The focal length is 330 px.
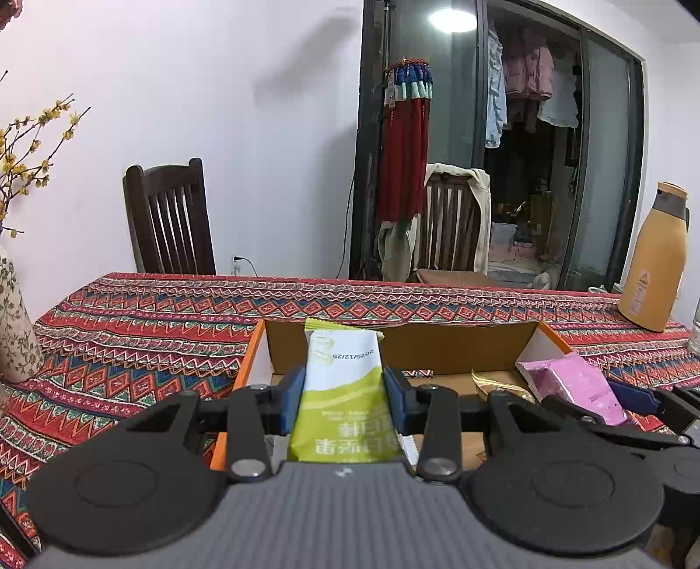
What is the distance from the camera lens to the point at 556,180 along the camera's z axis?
3184 millimetres

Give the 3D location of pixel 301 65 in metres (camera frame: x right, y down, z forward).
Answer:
(-0.248, -1.268, 1.503)

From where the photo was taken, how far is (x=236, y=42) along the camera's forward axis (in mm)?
1118

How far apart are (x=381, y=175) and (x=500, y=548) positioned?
1.538m

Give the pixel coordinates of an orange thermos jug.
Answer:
[652,262]

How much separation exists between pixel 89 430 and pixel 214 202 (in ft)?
3.819

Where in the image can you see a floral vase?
[13,324]

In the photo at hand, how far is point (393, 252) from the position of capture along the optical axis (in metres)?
1.593

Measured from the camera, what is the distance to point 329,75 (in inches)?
60.76

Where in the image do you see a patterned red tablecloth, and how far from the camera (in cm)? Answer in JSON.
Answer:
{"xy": [131, 332], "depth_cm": 40.3}

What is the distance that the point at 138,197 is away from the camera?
2.167 ft

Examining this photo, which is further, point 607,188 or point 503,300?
point 607,188

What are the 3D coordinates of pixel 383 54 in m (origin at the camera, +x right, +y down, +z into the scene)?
(0.216, -1.353, 1.494)

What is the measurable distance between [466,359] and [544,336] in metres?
0.101

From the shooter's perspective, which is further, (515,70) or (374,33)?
(515,70)

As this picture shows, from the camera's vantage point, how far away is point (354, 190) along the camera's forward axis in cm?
180.5

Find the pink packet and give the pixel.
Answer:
(577, 385)

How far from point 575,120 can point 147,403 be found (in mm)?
3440

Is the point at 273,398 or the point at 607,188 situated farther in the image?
the point at 607,188

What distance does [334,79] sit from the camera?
1.554m

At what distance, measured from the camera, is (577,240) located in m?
2.041

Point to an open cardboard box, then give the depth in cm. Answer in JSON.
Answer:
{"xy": [437, 345], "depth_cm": 35.1}
